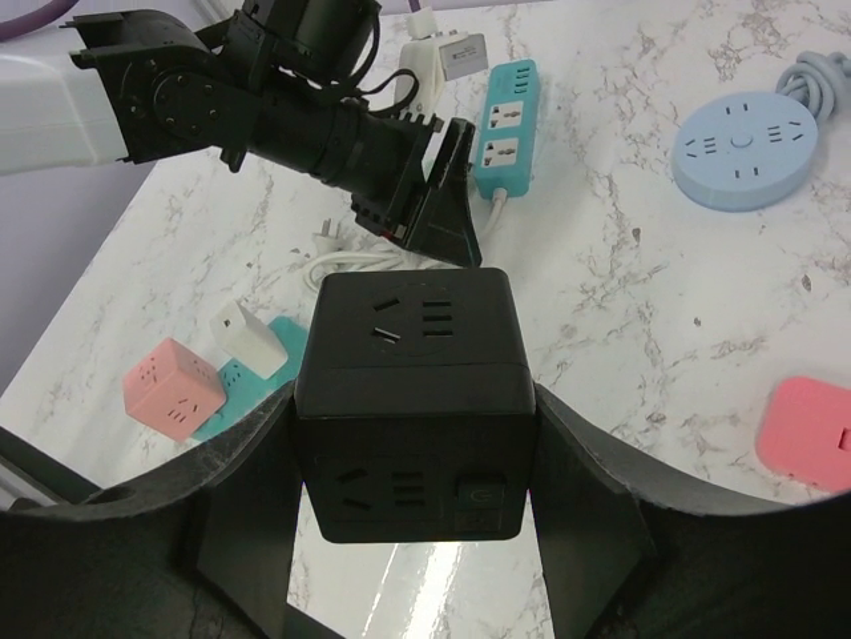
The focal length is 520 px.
(1) In the OpenGL convention, where the camera looks down the negative z axis, which object has the more negative z value, the pink plug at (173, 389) or the black cube socket?
Solution: The pink plug
(2) With columns numbered from the left edge, is the column shift that would bring the pink plug to the centre positive or negative?
Solution: Positive
(3) Would it be incorrect to say the black cube socket sits farther from the lens than the teal power strip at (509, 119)?
Solution: Yes
(4) Suppose the pink plug got nudged directly away from the teal power strip. Would it move to the left or right in the image?
Solution: Left
(5) If y coordinates were measured upward from the bottom edge of the photo, which of the teal power strip or the black cube socket would have the larger y?
Solution: The teal power strip
